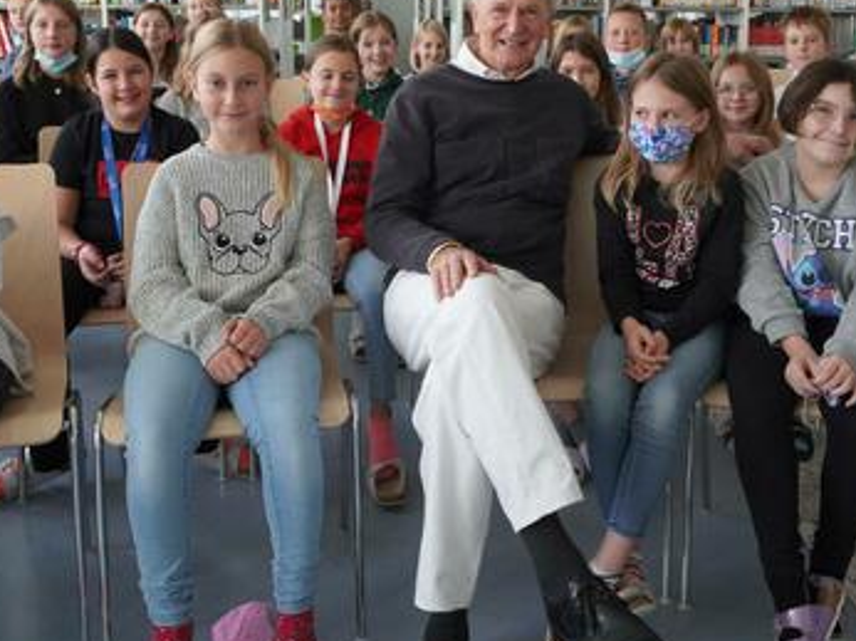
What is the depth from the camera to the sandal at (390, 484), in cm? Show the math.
Opposite edges: (389, 461), (388, 509)
Real span parallel to the image plane ≈ 11.8 cm
Span in the image = √((389 - 388)² + (509 - 461)²) = 48 px
Focal length ≈ 1030 px
Distance from the camera = focal length · real span / span in the image = 1030 · 11.8 / 48 = 253.2 cm
